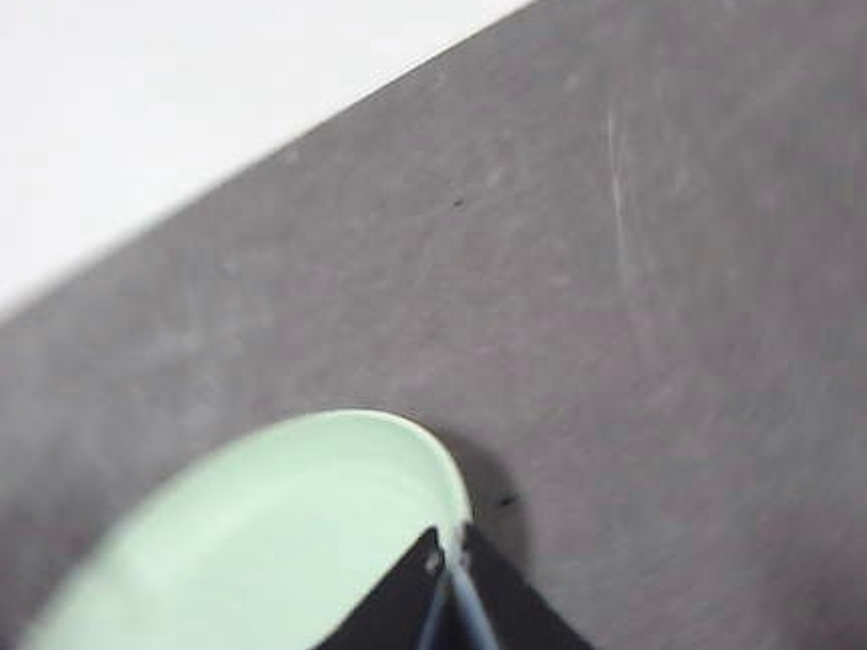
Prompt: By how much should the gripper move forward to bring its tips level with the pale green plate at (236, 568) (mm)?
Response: 188 mm

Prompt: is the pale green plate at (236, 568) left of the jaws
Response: yes

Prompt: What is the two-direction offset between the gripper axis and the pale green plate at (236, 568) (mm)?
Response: left by 83 mm, then down by 127 mm

